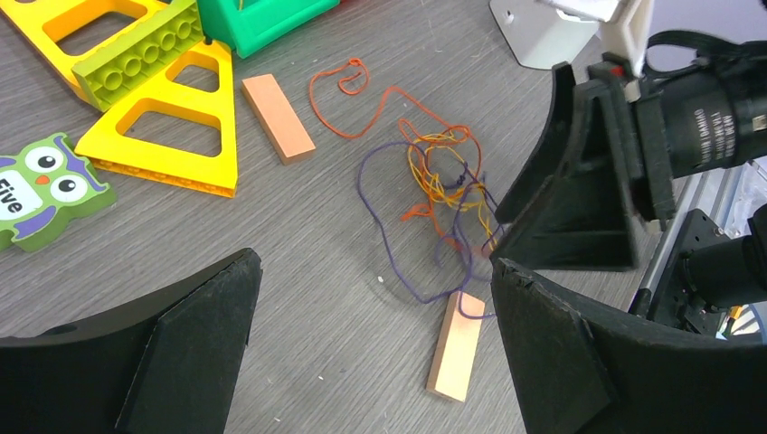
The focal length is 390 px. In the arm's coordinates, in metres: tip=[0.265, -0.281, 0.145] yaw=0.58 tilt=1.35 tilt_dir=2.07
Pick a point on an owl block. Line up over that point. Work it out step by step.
Owl block: at (52, 189)
Going straight down, the gripper lands at: (311, 329)
Offset right in the picture ≈ -0.159 m
Offset up in the picture ≈ 0.065 m
Picture right, in the arm's axes = (cos(yaw), sin(yaw)) = (cos(0.58), sin(0.58)) = (0.836, 0.548)
Picture up, in the arm's axes = (-sin(yaw), cos(yaw)) = (-0.548, 0.836)
Move = offset right * picture right + offset up * picture up = -0.159 * (0.836, 0.548) + 0.065 * (-0.548, 0.836) = (-0.169, -0.033) m
New position = tip + move = (0.265, -0.281) + (-0.169, -0.033) = (0.096, -0.314) m
Distance to move = sqrt((-0.169)^2 + (-0.033)^2) = 0.172 m
Already lined up (within 0.02 m)? 0.172 >= 0.02, so no
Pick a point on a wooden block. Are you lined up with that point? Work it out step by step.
Wooden block: at (291, 142)
Going straight down, the gripper lands at: (311, 329)
Offset right in the picture ≈ -0.029 m
Offset up in the picture ≈ 0.135 m
Picture right, in the arm's axes = (cos(yaw), sin(yaw)) = (cos(0.58), sin(0.58)) = (0.836, 0.548)
Picture up, in the arm's axes = (-sin(yaw), cos(yaw)) = (-0.548, 0.836)
Move = offset right * picture right + offset up * picture up = -0.029 * (0.836, 0.548) + 0.135 * (-0.548, 0.836) = (-0.098, 0.097) m
New position = tip + move = (0.265, -0.281) + (-0.098, 0.097) = (0.167, -0.184) m
Distance to move = sqrt((-0.098)^2 + 0.097^2) = 0.138 m
Lined up (within 0.02 m)? 0.138 >= 0.02, so no
